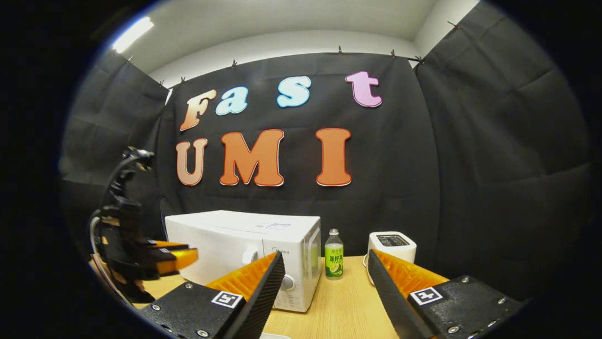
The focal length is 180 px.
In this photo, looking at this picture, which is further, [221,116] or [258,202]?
[221,116]

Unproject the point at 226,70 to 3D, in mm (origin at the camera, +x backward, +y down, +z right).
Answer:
(-1016, -806, -568)

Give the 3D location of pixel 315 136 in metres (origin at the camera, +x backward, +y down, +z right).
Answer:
(-0.800, -0.170, 0.063)

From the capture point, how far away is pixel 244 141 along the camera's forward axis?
0.862m

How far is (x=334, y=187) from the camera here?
75.4cm

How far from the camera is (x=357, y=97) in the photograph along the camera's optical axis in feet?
2.601

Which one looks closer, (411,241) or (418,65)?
(411,241)

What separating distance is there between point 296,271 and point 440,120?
0.943 metres

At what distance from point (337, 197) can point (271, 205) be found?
0.994 ft

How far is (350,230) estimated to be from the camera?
71.7 cm

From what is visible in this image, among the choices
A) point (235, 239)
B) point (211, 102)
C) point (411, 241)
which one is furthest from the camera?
point (211, 102)

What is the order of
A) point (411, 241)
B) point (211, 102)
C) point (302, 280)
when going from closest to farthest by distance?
1. point (302, 280)
2. point (411, 241)
3. point (211, 102)

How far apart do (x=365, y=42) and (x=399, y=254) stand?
144.1cm

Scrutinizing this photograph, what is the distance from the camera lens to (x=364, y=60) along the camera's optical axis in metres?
0.837

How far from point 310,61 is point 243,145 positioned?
69.0cm

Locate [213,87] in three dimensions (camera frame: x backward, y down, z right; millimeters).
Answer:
(-993, -630, -625)

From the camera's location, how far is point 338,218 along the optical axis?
2.408 ft

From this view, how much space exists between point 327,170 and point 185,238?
2.042ft

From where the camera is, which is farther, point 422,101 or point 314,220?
point 422,101

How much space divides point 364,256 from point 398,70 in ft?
3.817

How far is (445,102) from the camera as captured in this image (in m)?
0.609

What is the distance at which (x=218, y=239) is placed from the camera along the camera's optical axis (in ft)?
1.109

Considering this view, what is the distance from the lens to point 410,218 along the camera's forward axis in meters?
0.658
